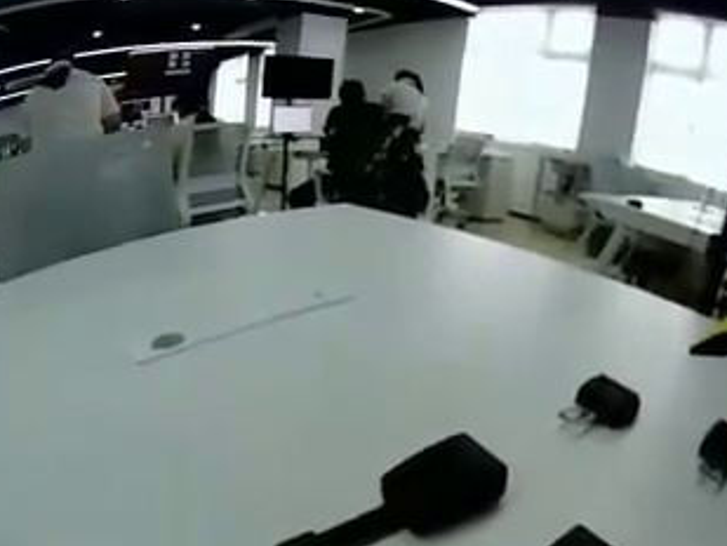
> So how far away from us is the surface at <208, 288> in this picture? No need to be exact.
2 ft
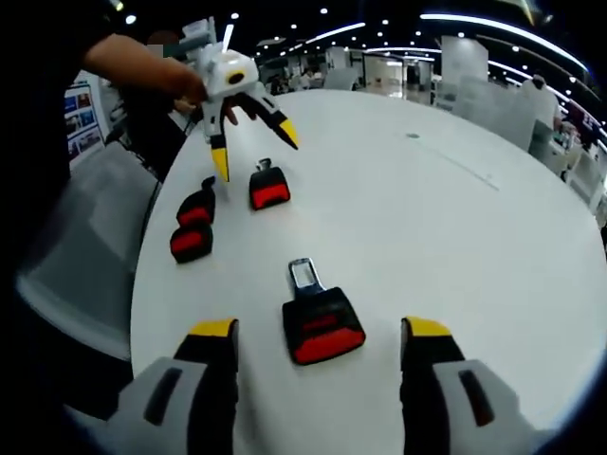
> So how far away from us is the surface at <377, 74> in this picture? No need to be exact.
14 ft
